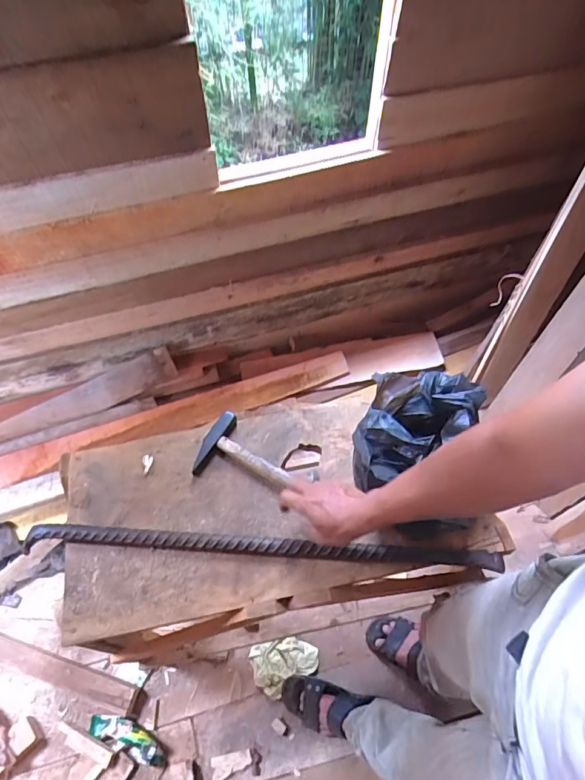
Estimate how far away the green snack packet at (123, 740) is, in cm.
112.4
